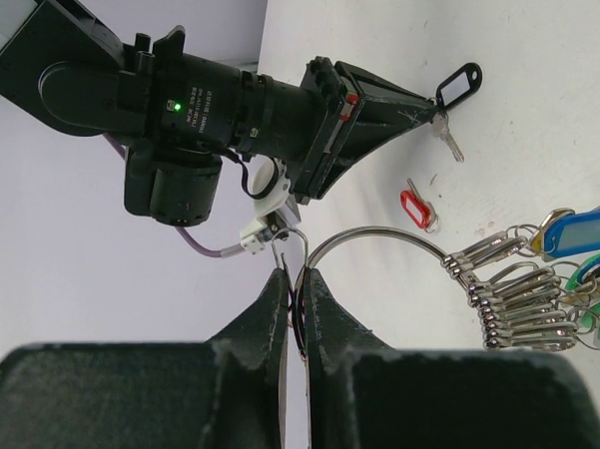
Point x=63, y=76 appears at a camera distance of 20.9 centimetres.
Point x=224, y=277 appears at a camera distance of 76.6 centimetres.
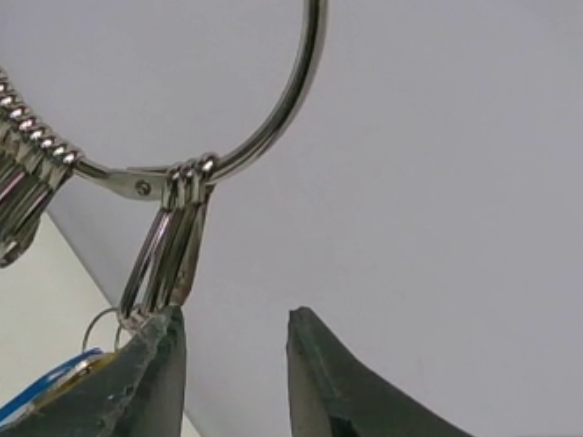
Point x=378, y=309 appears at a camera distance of 66.6 centimetres.
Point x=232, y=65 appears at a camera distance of 72.0 centimetres.
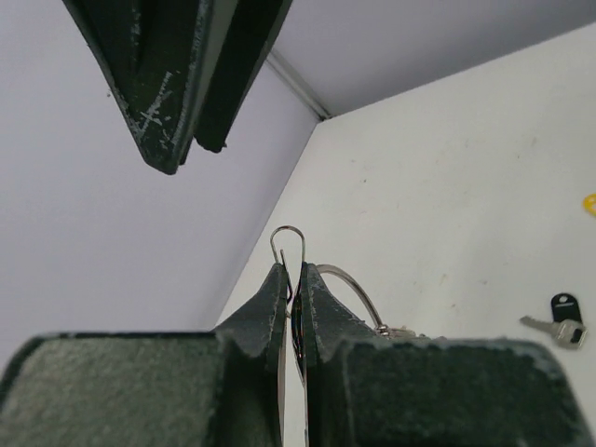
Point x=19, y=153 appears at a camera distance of 58.1 centimetres.
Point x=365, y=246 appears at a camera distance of 56.8 centimetres.
